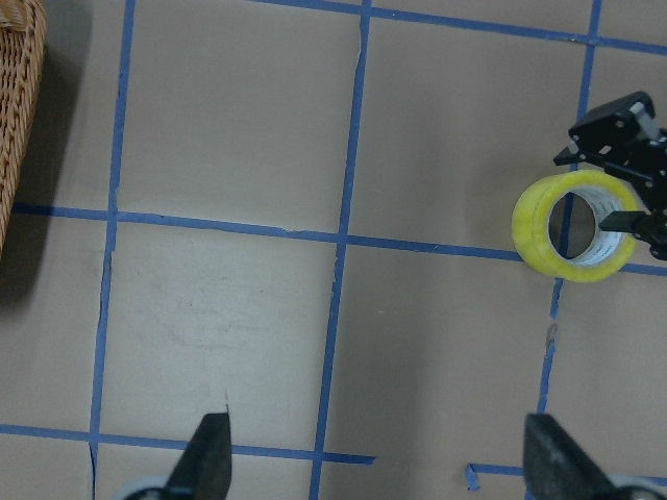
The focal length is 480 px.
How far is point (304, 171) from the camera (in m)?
0.51
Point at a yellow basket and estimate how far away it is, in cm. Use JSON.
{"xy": [22, 16], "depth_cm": 45.2}
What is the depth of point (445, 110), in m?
0.51
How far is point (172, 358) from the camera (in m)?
0.52
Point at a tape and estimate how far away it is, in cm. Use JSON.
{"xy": [610, 249], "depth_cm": 49.2}
